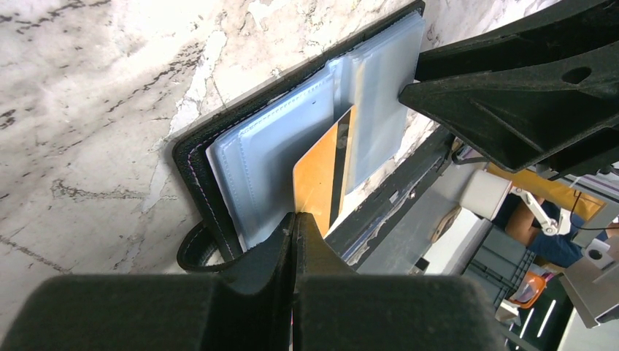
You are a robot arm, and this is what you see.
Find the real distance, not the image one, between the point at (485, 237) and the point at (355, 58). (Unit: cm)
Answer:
277.7 cm
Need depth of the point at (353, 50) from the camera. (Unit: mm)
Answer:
143 mm
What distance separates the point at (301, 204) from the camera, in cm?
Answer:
14.7 cm
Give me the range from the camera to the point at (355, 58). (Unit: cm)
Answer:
14.1 cm
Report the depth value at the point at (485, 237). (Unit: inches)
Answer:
98.8 in
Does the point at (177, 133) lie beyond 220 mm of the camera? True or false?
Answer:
false
